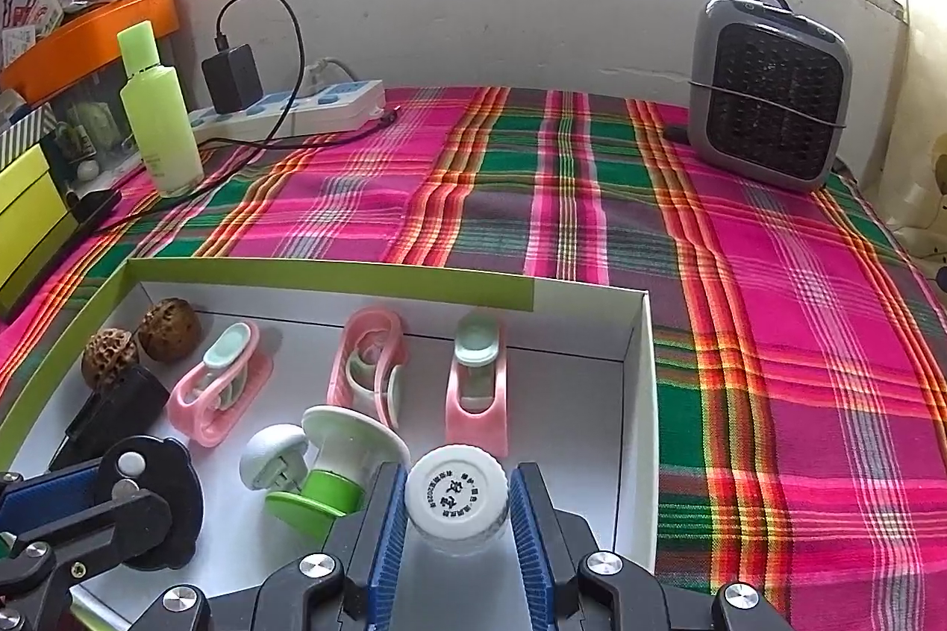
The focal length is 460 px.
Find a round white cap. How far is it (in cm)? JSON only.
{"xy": [455, 496], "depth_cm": 11.3}
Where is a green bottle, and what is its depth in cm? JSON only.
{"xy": [152, 99], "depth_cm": 25.3}
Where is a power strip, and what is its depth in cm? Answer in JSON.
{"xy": [339, 106], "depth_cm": 33.2}
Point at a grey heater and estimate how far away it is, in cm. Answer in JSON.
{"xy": [770, 82], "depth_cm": 20.5}
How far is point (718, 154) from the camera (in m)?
0.261
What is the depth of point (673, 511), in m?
0.128
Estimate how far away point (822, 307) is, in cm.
18.0
